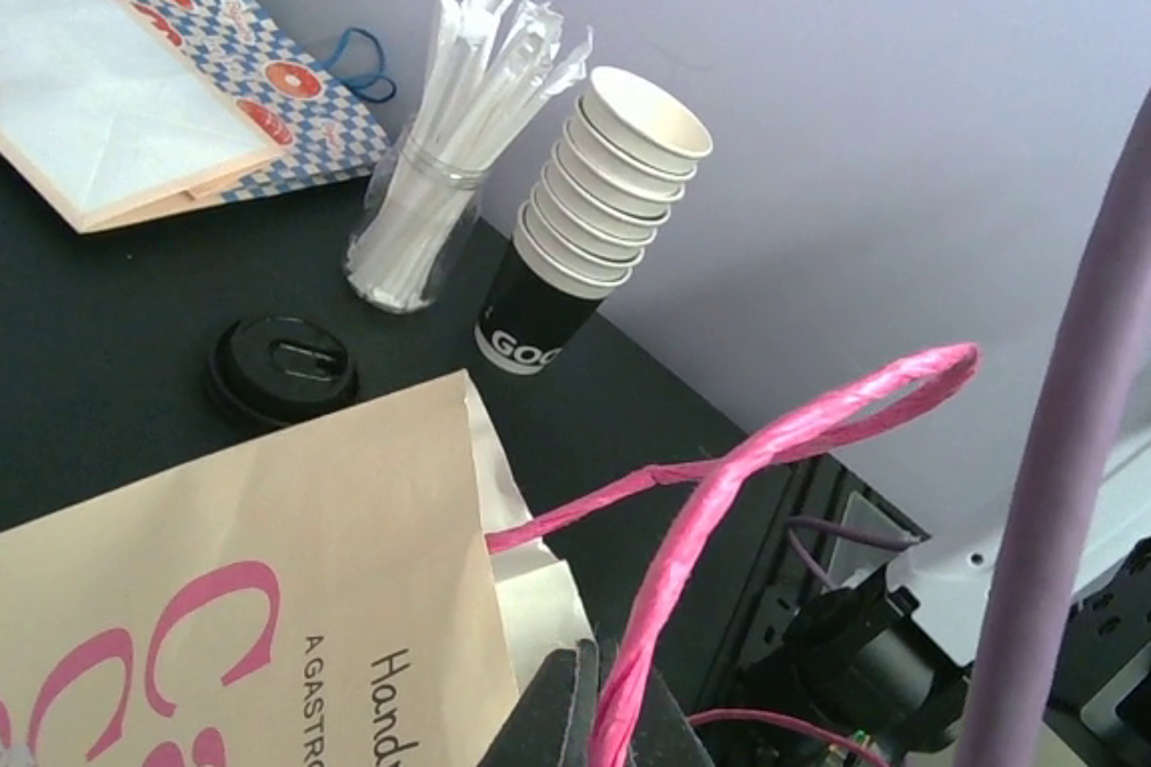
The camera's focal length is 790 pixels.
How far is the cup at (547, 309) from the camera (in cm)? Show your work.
Physical size ~ 7.0 cm
Edge pixels: (491, 284), (581, 325)
Apparent size = sqrt((581 - 491)**2 + (325 - 284)**2) = 99 px
Distance = focal length * physical size / apparent size = 790 * 7.0 / 99 = 55.9 cm
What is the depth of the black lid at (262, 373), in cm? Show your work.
Physical size ~ 8.1 cm
Edge pixels: (208, 387), (348, 352)
Apparent size = sqrt((348 - 208)**2 + (387 - 352)**2) = 144 px
Distance = focal length * physical size / apparent size = 790 * 8.1 / 144 = 44.4 cm
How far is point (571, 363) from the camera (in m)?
0.637
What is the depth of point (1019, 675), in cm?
7.3
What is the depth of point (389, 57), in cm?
73.5
